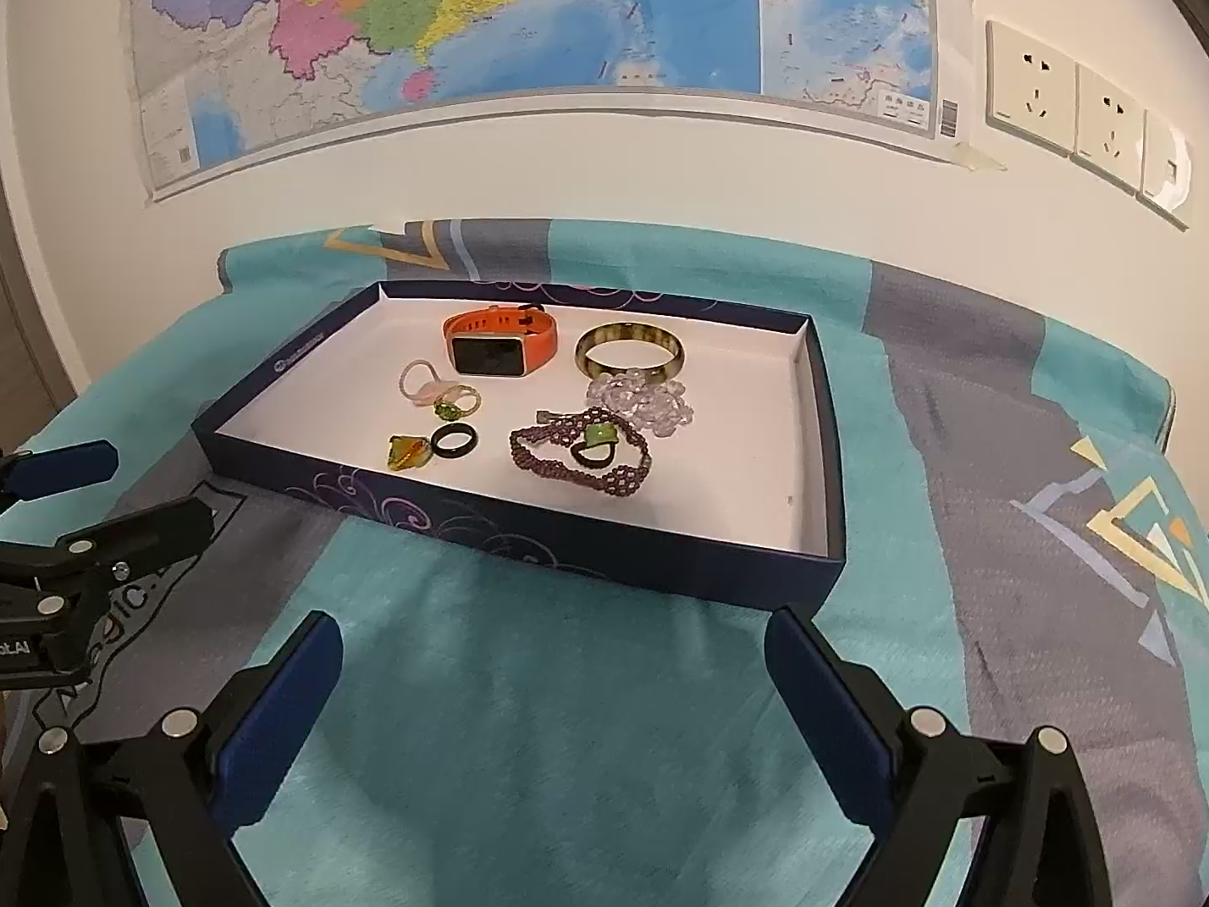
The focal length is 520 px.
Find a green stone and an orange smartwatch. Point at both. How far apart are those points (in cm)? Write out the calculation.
Green stone: pixel (600, 432), depth ≈ 23.1 cm
Orange smartwatch: pixel (502, 340), depth ≈ 27.3 cm
Gap in the image plane ≈ 7.1 cm
Depth gap = 27.3 − 23.1 = 4.2 cm
Distance = √(gap in the image plane² + depth gap²) = √(7.1² + 4.2²) = 8.2 cm
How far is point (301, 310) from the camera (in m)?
0.42
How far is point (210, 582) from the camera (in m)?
0.19
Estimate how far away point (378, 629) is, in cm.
17.2
